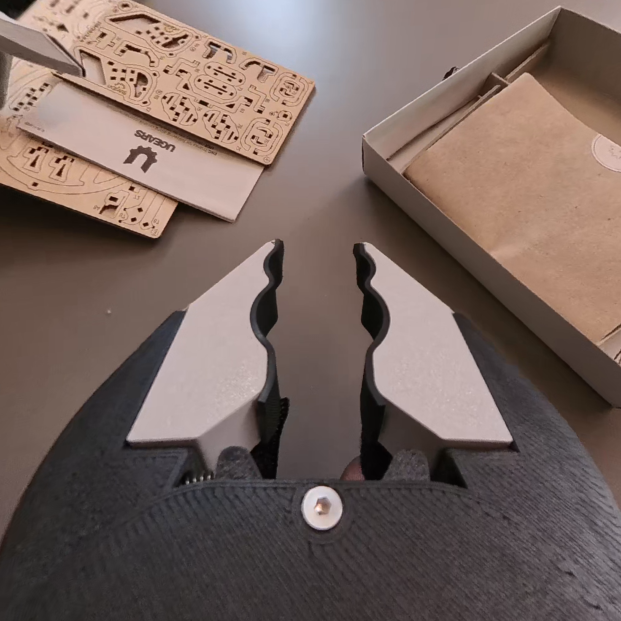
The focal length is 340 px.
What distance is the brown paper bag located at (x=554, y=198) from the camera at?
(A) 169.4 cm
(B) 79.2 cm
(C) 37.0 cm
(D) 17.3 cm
(D)

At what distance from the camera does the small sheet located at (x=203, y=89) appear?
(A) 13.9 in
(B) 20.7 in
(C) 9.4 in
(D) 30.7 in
(C)

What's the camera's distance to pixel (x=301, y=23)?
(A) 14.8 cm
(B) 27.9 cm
(B)

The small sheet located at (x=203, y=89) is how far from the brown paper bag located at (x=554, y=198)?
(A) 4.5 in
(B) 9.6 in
(B)

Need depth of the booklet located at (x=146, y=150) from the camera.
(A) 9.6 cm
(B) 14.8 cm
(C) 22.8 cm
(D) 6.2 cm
(C)

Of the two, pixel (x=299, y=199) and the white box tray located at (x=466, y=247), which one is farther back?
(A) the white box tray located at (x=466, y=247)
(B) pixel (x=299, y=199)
(B)

